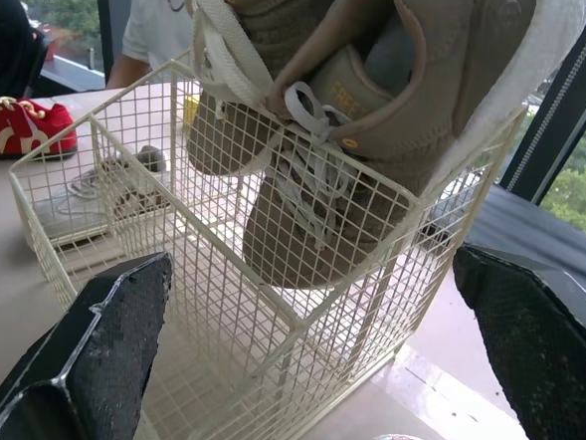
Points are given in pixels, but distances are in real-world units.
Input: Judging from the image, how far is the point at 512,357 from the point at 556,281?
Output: The 3D distance between the point at 512,357 and the point at 556,281 comes to 1.8 cm.
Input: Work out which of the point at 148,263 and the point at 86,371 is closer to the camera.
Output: Comparing the point at 148,263 and the point at 86,371, the smaller distance from the camera belongs to the point at 86,371.
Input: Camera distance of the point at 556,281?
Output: The distance between the lens and the point at 556,281 is 7.2 cm.
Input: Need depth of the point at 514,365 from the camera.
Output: The point at 514,365 sits 7.8 cm from the camera.
